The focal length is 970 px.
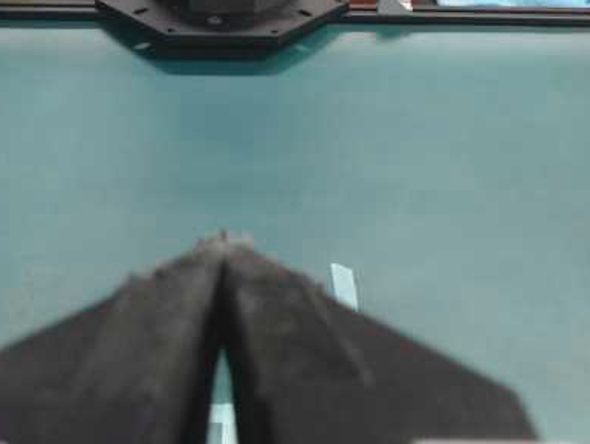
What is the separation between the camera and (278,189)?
642 millimetres

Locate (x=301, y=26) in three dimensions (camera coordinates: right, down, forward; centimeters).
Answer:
(0.6, -16.0, 80.5)

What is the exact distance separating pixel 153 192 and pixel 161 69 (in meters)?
0.18

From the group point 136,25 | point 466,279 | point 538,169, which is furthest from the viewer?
point 136,25

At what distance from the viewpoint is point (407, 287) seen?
1.845 feet

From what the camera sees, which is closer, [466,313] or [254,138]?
[466,313]

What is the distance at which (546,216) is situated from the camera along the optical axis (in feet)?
2.08

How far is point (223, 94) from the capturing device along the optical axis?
75.0cm

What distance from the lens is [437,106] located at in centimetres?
75.6

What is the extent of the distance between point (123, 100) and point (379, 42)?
0.796ft

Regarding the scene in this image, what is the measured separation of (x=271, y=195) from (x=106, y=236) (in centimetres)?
11.5

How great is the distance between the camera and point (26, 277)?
1.785 ft

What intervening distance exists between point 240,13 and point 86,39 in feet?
0.45

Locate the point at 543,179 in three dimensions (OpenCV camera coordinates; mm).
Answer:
(167, -28, 673)

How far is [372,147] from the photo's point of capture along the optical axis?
696mm

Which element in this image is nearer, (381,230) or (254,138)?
(381,230)

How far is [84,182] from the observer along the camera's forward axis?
631 millimetres

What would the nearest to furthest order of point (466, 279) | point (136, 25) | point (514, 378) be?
point (514, 378), point (466, 279), point (136, 25)

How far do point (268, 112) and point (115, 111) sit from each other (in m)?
0.11

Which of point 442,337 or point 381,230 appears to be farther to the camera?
point 381,230

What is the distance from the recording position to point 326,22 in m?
0.84

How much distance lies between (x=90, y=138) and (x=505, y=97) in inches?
12.76

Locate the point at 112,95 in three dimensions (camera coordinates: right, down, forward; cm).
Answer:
(-13.9, -9.7, 73.6)
